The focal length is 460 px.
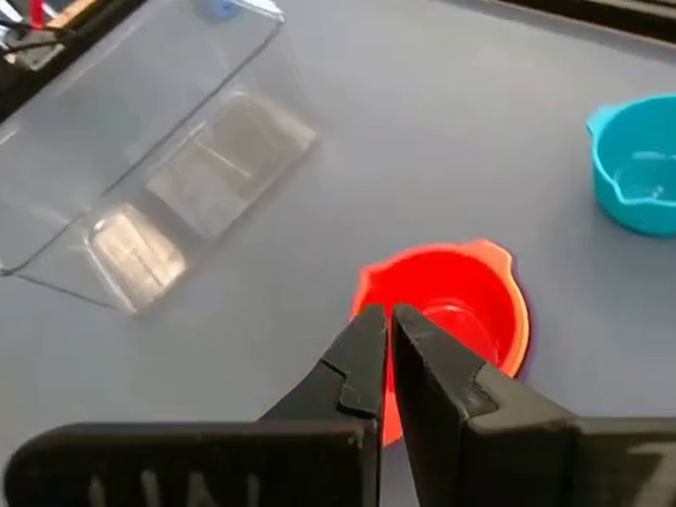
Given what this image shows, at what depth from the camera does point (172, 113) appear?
1.454 ft

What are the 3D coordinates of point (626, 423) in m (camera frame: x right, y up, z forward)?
(0.023, -0.013, 0.035)

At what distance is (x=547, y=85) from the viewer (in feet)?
0.99

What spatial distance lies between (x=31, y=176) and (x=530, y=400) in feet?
1.55

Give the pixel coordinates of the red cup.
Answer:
[447,318]

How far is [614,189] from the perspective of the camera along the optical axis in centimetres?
21.5

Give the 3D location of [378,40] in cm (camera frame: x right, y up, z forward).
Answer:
(3.4, 17.8, 38.1)

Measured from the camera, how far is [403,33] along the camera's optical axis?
0.38m

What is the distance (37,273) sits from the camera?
29.0 centimetres

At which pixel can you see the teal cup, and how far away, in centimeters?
[672, 157], 24.5 centimeters

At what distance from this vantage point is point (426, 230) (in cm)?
28.3

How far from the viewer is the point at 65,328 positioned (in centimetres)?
34.5

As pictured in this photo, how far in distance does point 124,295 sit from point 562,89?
0.34 metres

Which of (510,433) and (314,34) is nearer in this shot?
(510,433)

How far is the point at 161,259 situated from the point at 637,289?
0.31 metres

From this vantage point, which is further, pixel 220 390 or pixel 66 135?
pixel 66 135

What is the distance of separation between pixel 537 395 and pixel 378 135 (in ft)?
0.95

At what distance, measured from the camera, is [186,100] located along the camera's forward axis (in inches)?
17.45

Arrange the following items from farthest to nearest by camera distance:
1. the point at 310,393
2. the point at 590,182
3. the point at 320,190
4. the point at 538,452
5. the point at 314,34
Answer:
the point at 314,34 > the point at 320,190 > the point at 590,182 > the point at 310,393 > the point at 538,452
